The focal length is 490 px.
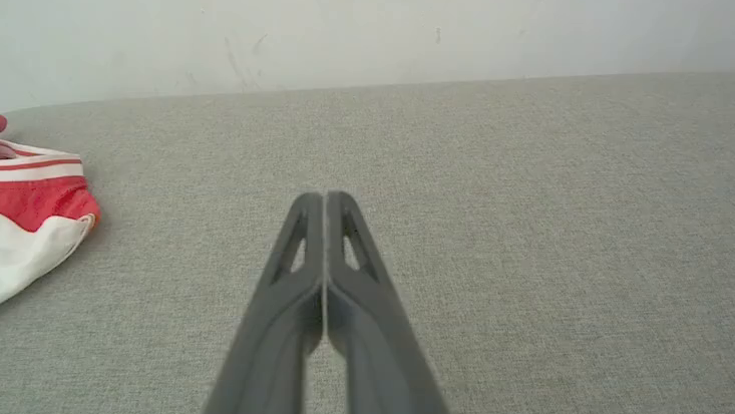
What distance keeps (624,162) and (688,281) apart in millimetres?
109

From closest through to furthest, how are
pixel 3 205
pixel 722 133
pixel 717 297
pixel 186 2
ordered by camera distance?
pixel 717 297, pixel 3 205, pixel 722 133, pixel 186 2

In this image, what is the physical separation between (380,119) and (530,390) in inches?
10.03

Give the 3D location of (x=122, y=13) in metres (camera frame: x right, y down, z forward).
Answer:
(-0.301, -0.238, 0.572)

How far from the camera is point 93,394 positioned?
238mm

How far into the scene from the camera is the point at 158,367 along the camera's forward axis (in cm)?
24.7

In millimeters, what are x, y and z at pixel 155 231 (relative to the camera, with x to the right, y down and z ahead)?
(-138, 16, 316)

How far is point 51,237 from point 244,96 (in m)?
0.251

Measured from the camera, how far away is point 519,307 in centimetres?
26.8

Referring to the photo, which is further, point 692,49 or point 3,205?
point 692,49

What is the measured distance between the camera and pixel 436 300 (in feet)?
0.890

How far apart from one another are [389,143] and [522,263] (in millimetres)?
146

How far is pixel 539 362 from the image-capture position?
247mm

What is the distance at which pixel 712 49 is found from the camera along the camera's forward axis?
65.3 cm

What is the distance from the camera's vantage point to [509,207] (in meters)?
0.324

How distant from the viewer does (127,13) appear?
0.572m

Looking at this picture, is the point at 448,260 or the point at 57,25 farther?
the point at 57,25

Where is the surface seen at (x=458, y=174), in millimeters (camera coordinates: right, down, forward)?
(64, -23, 350)

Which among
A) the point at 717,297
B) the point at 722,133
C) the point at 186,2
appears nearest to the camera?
the point at 717,297

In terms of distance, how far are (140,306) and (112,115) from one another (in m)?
0.262

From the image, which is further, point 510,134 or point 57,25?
point 57,25

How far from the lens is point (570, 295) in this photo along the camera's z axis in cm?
27.3

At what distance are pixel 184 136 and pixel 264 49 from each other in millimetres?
248
